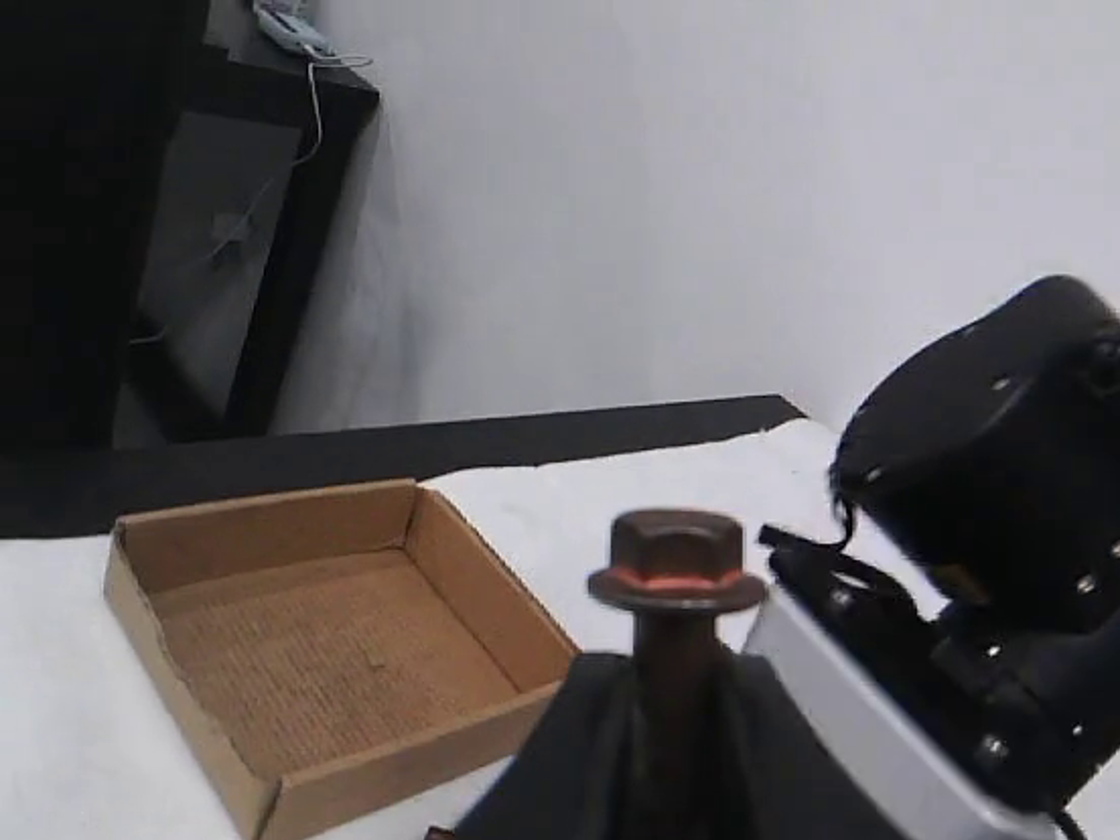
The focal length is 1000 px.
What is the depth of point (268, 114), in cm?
129.0
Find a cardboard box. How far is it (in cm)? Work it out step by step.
Pixel: (345, 654)
Edge pixels: (166, 700), (497, 558)
Size in the image = √((497 - 166)² + (700 - 558)²) = 360 px
Physical size ≈ 16.7 cm
Distance from the camera = focal length × physical size / size in the image = 1000 × 16.7 / 360 = 46.4 cm
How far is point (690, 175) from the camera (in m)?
1.022
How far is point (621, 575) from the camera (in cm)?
10.6
